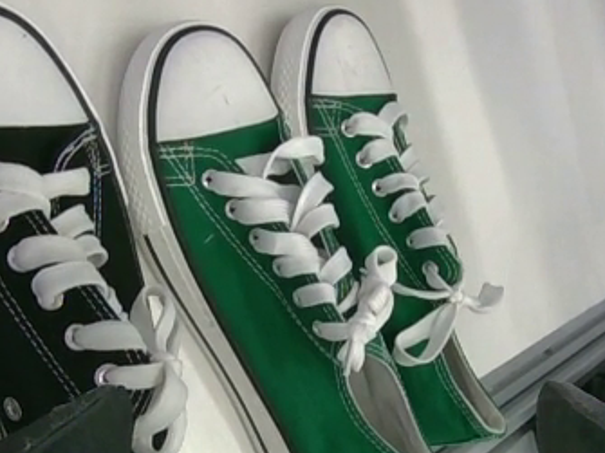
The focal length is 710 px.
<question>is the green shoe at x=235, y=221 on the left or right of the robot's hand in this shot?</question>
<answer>left</answer>
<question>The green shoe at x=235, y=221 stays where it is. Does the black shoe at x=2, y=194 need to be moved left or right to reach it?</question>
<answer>right</answer>
